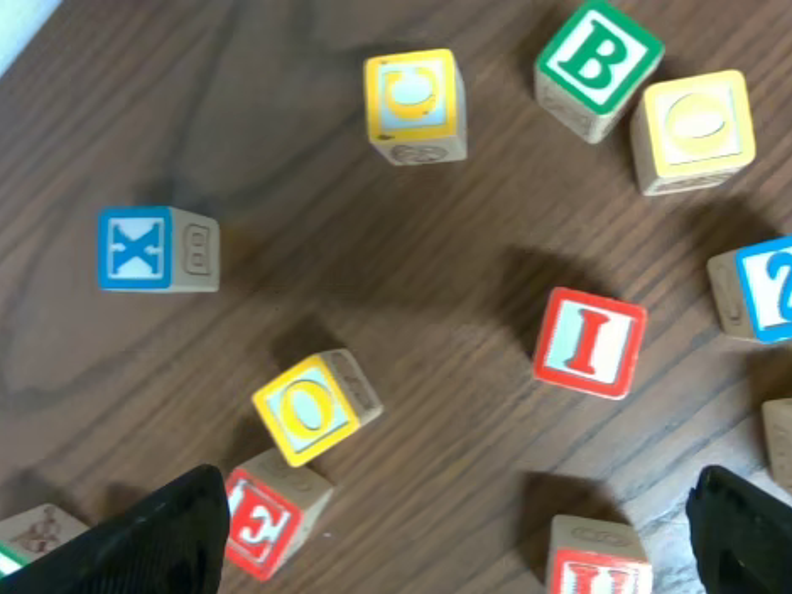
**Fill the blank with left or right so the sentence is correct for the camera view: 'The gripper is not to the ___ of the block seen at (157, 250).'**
left

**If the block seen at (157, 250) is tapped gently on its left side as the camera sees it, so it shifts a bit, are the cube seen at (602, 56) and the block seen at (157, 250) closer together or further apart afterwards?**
closer together

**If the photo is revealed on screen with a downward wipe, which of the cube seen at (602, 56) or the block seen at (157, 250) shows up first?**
the cube

